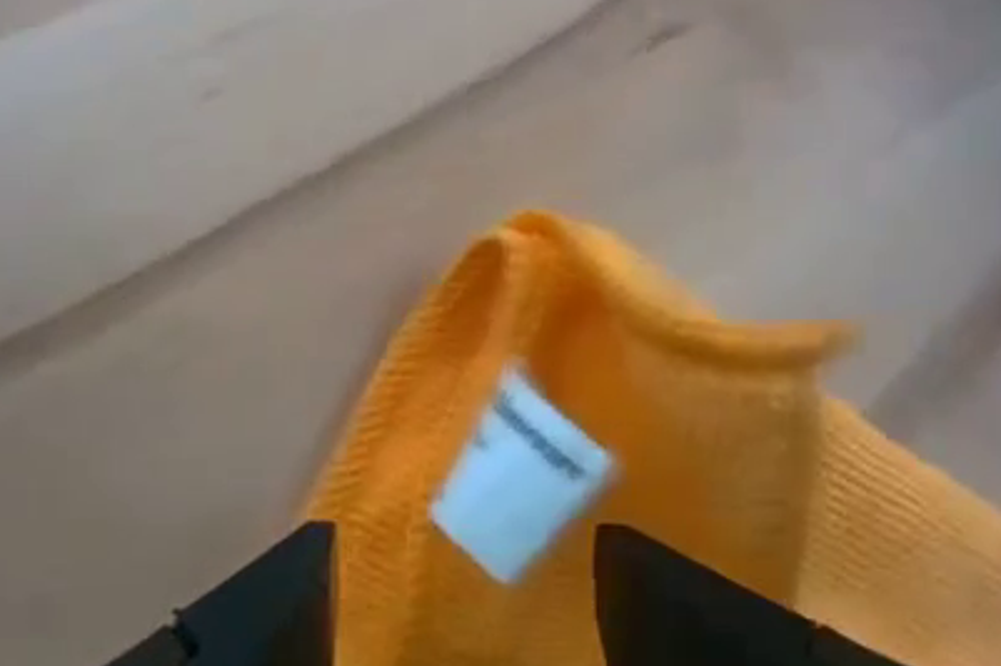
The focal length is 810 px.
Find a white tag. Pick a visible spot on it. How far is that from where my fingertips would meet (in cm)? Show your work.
Where the fingertips would meet: pixel (468, 558), depth ≈ 11.0 cm
White tag: pixel (532, 470), depth ≈ 11.7 cm
Ahead = object depth - fingertip depth = 11.7 - 11.0 = 0.7 cm
Right of the fingertips ≈ 1.0 cm
Down from the fingertips ≈ -1.1 cm
Distance = √(ahead² + right² + down²) = √(0.7² + 1.0² + (-1.1)²) = 1.6 cm
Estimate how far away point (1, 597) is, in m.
0.109
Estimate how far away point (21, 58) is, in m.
0.116
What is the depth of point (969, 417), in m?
0.182
